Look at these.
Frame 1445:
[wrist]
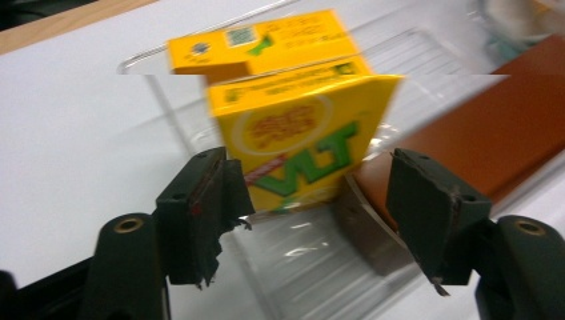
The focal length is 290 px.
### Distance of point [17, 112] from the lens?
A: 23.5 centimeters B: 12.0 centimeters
A: 23.5 centimeters

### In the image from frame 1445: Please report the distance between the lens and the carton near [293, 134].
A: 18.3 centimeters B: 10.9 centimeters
B: 10.9 centimeters

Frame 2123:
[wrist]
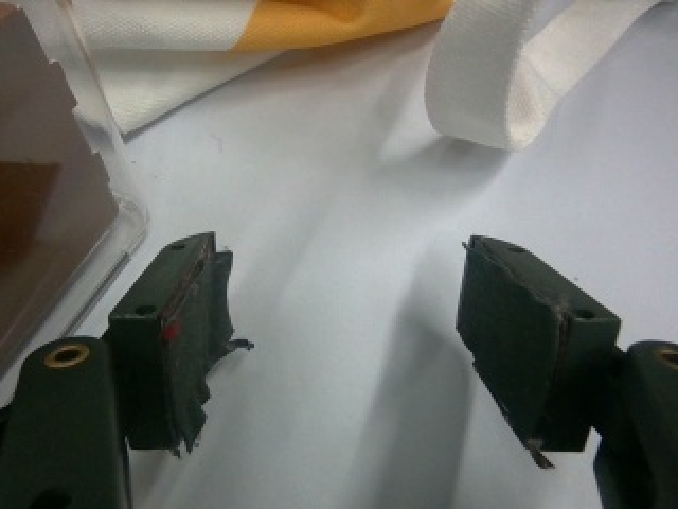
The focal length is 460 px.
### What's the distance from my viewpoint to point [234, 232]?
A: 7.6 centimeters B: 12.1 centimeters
B: 12.1 centimeters

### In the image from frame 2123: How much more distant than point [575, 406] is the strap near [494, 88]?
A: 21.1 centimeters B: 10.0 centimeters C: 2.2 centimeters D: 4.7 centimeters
D: 4.7 centimeters

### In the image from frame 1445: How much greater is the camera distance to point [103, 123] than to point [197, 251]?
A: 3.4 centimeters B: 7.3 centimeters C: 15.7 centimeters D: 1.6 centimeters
C: 15.7 centimeters

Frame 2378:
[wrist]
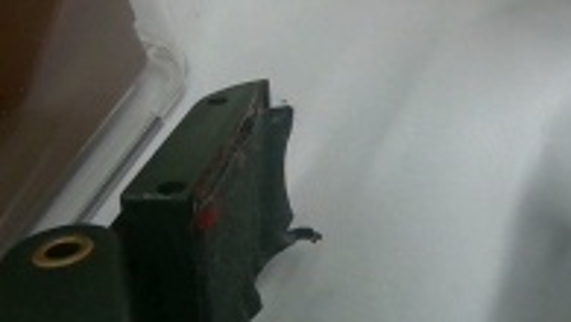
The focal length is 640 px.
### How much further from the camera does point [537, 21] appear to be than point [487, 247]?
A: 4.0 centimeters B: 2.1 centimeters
B: 2.1 centimeters

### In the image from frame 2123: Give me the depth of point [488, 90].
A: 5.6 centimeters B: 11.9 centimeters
B: 11.9 centimeters

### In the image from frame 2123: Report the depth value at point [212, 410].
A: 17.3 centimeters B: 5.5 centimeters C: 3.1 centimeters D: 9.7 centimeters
D: 9.7 centimeters

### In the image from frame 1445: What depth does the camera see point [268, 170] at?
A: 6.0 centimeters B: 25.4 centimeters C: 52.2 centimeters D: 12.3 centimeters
D: 12.3 centimeters

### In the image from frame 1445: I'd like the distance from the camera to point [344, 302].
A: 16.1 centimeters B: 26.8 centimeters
A: 16.1 centimeters

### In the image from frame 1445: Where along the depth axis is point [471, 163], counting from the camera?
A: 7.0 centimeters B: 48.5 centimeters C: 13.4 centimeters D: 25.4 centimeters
C: 13.4 centimeters

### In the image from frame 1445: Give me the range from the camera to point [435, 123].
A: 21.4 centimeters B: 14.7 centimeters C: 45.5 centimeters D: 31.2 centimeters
B: 14.7 centimeters

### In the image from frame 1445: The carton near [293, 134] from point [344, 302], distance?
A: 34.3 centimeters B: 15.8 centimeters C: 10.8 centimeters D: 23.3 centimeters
C: 10.8 centimeters

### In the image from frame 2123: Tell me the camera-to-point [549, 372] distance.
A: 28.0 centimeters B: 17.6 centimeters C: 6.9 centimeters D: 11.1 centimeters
C: 6.9 centimeters

